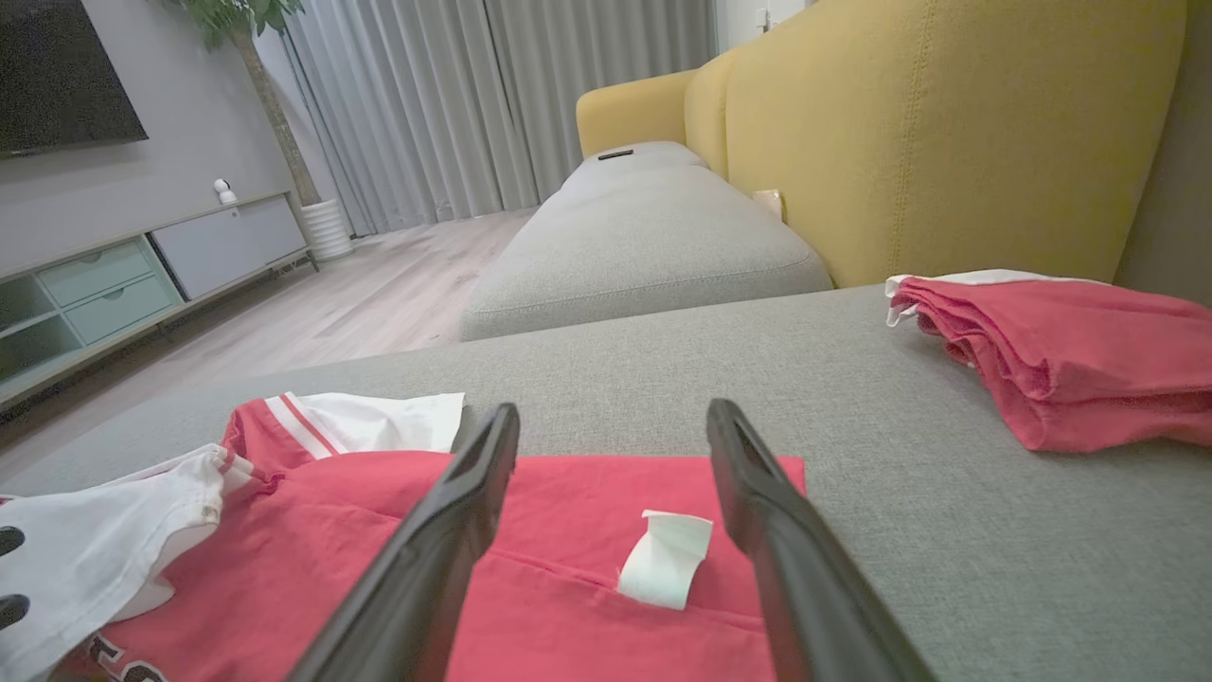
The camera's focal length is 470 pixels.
Determine the physical width of the label.
Answer: about 2.4 cm
Estimate the distance from the camera to the label.
Answer: about 17.1 cm
Let me know the length of the label.
Answer: about 3.3 cm
